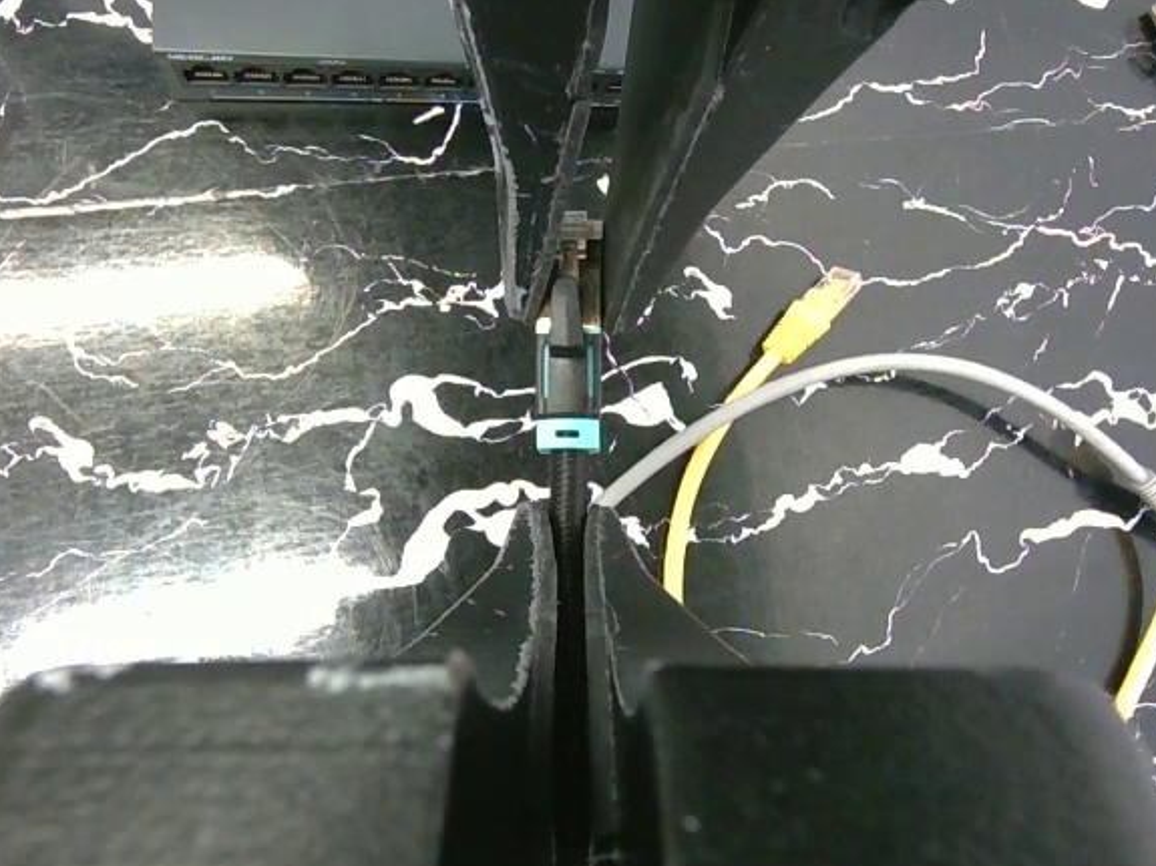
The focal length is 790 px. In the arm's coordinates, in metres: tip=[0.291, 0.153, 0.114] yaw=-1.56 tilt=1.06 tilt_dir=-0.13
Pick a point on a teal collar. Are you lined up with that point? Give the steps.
Teal collar: pixel (567, 428)
Where the gripper would land if lowered straight down: (571, 524)
Offset right in the image ≈ -0.005 m
Offset up in the image ≈ 0.016 m
Image right, in the arm's axes = (cos(yaw), sin(yaw)) = (cos(-1.56), sin(-1.56)) = (0.011, -1.000)
Image up, in the arm's axes = (-sin(yaw), cos(yaw)) = (1.000, 0.011)
Move = offset right × image right + offset up × image up = -0.005 × (0.011, -1.000) + 0.016 × (1.000, 0.011) = (0.016, 0.005) m
Goal = tip + move = (0.291, 0.153) + (0.016, 0.005) = (0.307, 0.158) m
Length of the move = √(0.016² + 0.005²) = 0.017 m
Lined up (within 0.02 m)? 0.017 < 0.02, so yes
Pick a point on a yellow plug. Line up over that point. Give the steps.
Yellow plug: pixel (825, 302)
Where the gripper would land if lowered straight down: (571, 524)
Offset right in the image ≈ 0.114 m
Offset up in the image ≈ 0.083 m
Image right, in the arm's axes = (cos(yaw), sin(yaw)) = (cos(-1.56), sin(-1.56)) = (0.011, -1.000)
Image up, in the arm's axes = (-sin(yaw), cos(yaw)) = (1.000, 0.011)
Move = offset right × image right + offset up × image up = 0.114 × (0.011, -1.000) + 0.083 × (1.000, 0.011) = (0.084, -0.113) m
Goal = tip + move = (0.291, 0.153) + (0.084, -0.113) = (0.375, 0.040) m
Length of the move = √(0.084² + (-0.113)²) = 0.141 m
Lined up before the move (within 0.02 m)? 0.141 ≥ 0.02, so no
